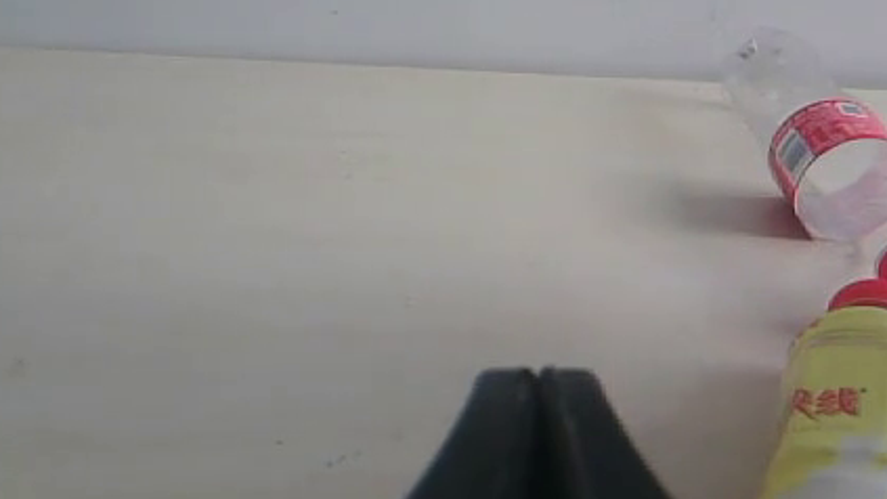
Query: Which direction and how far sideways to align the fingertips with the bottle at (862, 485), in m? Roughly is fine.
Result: right 0.10
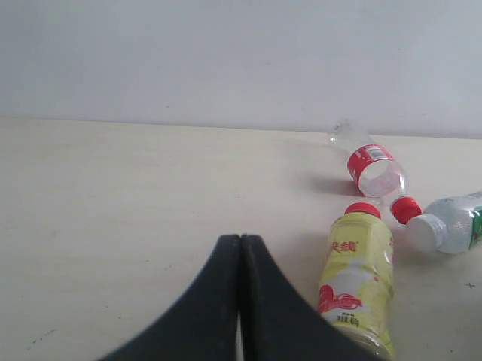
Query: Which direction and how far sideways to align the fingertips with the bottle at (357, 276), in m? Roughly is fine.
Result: right 0.10
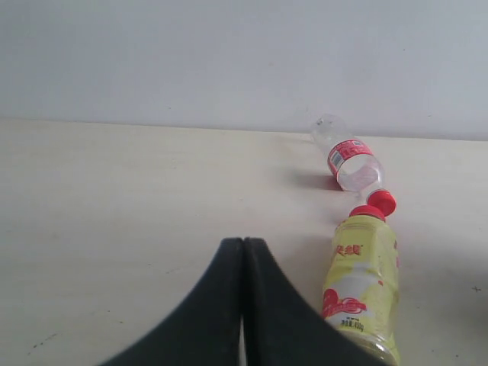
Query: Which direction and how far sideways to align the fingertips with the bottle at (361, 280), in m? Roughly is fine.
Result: right 0.10
